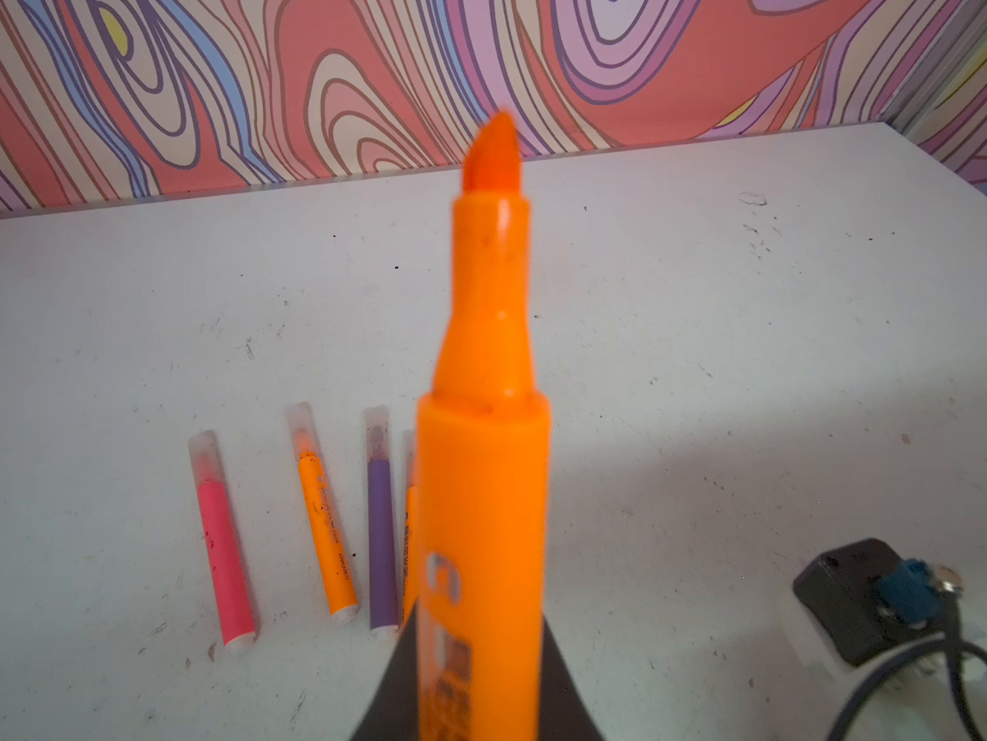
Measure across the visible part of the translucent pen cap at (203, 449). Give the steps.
True size ≈ 3.6 cm
Endpoints: (200, 432), (209, 481)
Size in the image = √((209 − 200)² + (481 − 432)²) = 50 px
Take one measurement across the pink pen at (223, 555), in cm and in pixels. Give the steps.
True size ≈ 13.6 cm
Endpoints: (199, 433), (241, 647)
Size in the image = √((241 − 199)² + (647 − 433)²) = 218 px
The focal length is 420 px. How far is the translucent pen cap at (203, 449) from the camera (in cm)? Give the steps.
Depth = focal length × true size / size in the image = 420 × 3.6 / 50 = 30.2 cm
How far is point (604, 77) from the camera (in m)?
0.483
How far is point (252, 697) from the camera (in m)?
0.223
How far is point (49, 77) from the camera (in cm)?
38.2
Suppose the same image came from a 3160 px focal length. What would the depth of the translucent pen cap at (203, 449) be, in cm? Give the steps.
Depth = focal length × true size / size in the image = 3160 × 3.6 / 50 = 227.5 cm
